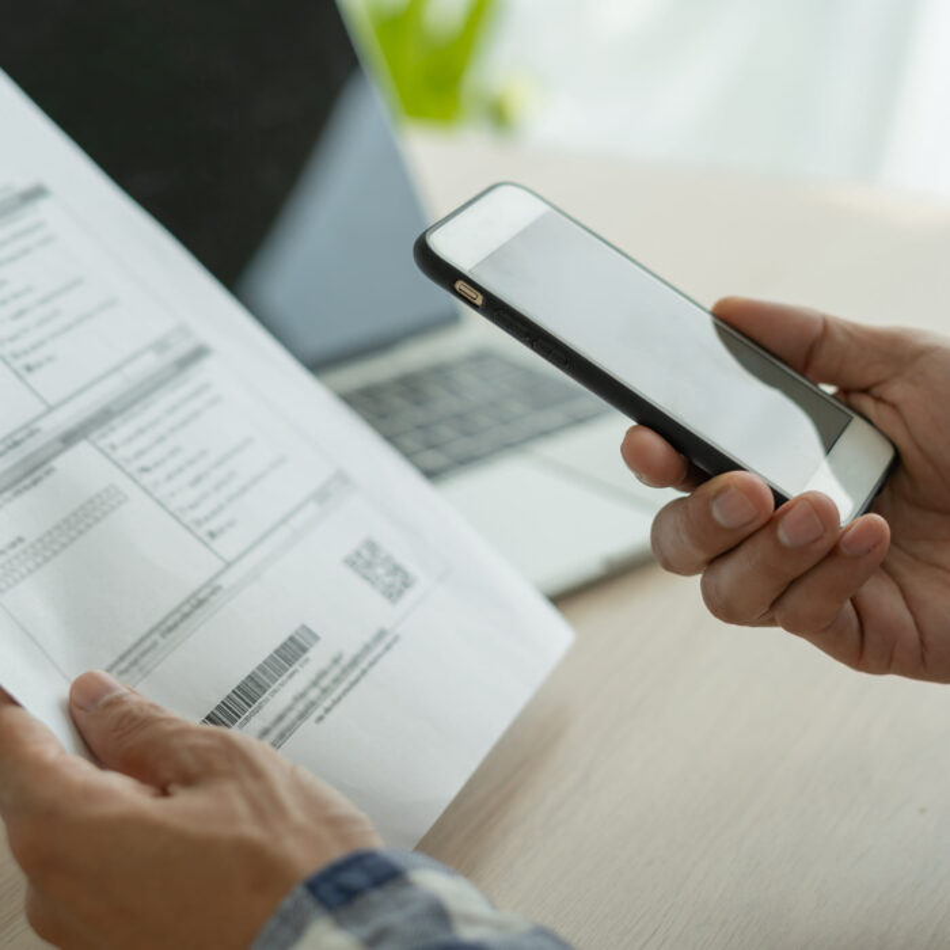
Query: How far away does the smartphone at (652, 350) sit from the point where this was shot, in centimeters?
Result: The smartphone at (652, 350) sits about 42.5 cm away.
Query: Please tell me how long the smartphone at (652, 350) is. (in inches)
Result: It's about 5.3 in long.
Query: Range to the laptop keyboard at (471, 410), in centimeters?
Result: Somewhere near 53.8 cm.
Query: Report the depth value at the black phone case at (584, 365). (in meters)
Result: About 0.412 m.
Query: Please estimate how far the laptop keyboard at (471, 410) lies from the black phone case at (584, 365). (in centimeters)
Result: I get 12.9 cm.
